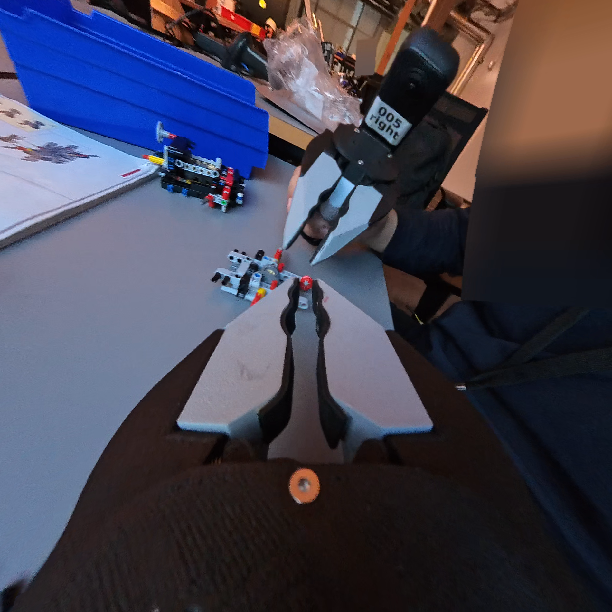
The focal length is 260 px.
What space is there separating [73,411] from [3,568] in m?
0.058

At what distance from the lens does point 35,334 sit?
154 millimetres

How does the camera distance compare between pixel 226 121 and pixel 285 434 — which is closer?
pixel 285 434

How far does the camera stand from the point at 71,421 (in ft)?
0.436

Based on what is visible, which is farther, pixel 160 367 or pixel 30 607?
pixel 160 367

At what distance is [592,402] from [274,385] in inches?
9.18

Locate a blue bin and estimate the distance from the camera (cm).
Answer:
[132, 89], 31.3 cm

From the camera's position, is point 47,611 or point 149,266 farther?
point 149,266

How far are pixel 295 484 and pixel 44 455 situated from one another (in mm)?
142

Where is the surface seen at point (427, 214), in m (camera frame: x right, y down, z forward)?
(0.182, -0.139, 0.390)

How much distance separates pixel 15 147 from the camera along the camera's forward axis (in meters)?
0.254

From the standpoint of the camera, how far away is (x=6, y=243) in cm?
18.4

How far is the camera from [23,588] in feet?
0.313

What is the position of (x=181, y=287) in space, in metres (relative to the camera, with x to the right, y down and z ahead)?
(-0.106, -0.016, 0.220)

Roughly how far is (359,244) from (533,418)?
1.002ft

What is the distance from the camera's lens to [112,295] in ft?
0.623

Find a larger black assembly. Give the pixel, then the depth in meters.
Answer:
[202,176], 0.328 meters

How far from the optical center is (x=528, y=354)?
0.737ft

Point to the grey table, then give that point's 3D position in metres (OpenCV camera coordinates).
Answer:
(115, 297), at (-0.140, -0.007, 0.190)

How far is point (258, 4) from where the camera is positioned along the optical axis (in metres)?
4.585
